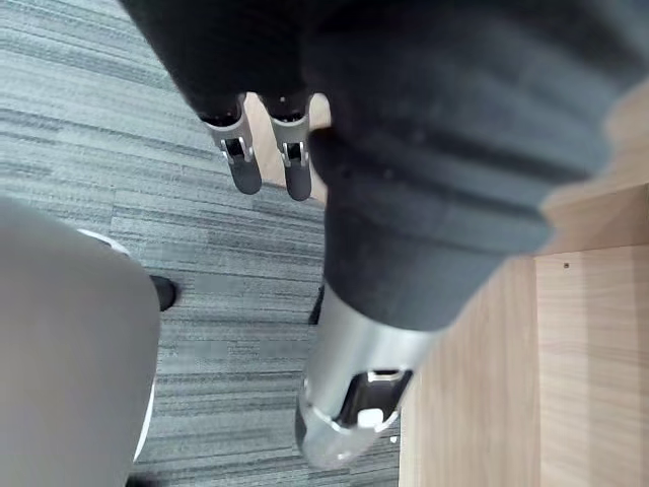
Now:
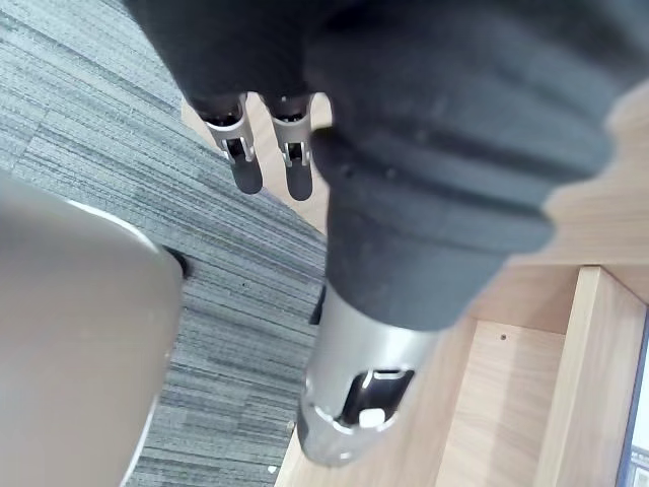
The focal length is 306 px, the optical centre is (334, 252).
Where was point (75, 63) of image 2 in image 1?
[121, 141]
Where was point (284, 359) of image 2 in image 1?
hidden
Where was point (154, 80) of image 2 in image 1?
[189, 134]
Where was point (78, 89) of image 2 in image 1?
[132, 164]
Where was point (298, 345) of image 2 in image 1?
hidden
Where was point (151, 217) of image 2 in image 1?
[227, 255]
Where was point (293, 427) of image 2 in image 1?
hidden
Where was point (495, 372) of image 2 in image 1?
[568, 299]
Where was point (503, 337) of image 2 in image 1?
[566, 265]
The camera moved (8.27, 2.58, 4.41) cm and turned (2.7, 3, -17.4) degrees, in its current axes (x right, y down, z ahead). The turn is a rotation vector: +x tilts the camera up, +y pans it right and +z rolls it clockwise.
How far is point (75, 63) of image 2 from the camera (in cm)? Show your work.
Same point in image 1: (121, 141)
Lens distortion: small
Without the rotation = (121, 141) rotated by (-2.7, -3, 17.4) degrees = (144, 92)
Disparity in x = 144 - 75 = 69 px
Pixels from centre = 144 - 334 = -190 px
Depth = (focal length * move right - pixels from centre * move ahead) / disparity = (306 * 8.27 - (-190) * 4.41) / 69 = (2530.62 - (-837.9)) / 69 = 3368.52 / 69 = 48.8 cm
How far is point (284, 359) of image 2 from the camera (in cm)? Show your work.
Same point in image 1: hidden, so can't triangulate
Depth ~ 61.7 cm
